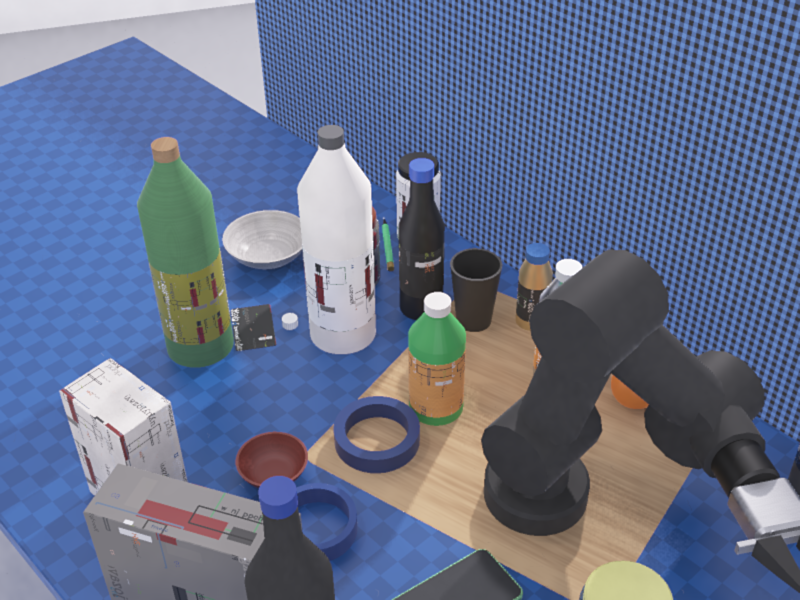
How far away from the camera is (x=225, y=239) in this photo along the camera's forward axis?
154.4 cm

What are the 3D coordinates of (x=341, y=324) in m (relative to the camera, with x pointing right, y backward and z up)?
(-0.075, -1.376, -0.031)

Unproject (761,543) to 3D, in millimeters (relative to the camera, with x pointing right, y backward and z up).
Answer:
(339, -1011, -229)

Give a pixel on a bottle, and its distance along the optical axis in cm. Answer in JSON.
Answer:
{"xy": [337, 247], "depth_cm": 129.6}

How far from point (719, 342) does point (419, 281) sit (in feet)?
1.932

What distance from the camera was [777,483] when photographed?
3.484 feet

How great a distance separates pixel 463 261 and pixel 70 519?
0.583 meters

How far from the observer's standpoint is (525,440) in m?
1.101

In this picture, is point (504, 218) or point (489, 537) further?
point (504, 218)

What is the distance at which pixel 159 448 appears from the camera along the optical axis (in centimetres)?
113.6

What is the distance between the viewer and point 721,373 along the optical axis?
1.141 metres

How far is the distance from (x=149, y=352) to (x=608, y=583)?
0.693 meters

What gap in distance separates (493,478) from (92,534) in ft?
1.421

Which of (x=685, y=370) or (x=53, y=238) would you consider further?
(x=53, y=238)

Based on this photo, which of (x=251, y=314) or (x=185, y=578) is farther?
(x=251, y=314)

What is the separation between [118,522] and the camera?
40.11 inches

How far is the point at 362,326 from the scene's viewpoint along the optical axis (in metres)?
1.392

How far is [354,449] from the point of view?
125.2 cm
